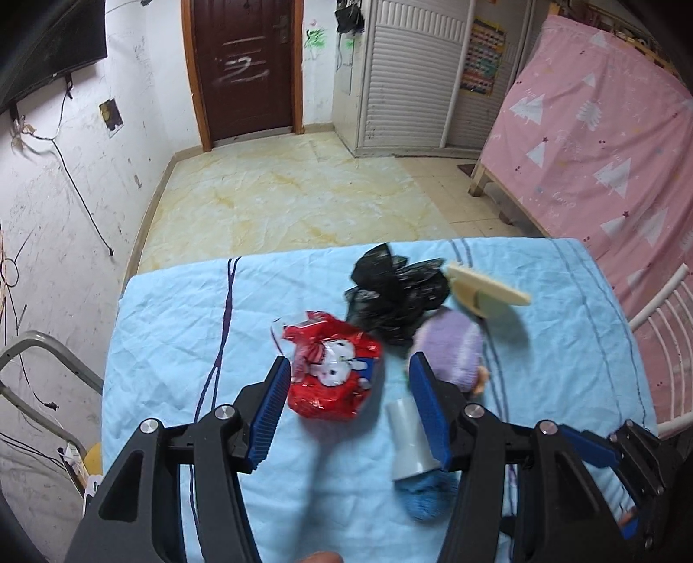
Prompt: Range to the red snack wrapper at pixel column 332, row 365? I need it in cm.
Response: The depth is 14.3 cm.

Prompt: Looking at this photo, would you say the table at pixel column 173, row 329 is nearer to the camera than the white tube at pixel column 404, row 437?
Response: no

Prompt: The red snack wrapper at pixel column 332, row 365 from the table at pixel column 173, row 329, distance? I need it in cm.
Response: roughly 13.0 cm

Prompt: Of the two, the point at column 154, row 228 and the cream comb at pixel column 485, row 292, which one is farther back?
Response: The point at column 154, row 228 is the farther one.

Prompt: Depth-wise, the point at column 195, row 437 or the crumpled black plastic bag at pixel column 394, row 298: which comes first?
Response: The closer one is the point at column 195, row 437.

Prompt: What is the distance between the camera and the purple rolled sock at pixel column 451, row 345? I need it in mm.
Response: Approximately 151 mm.

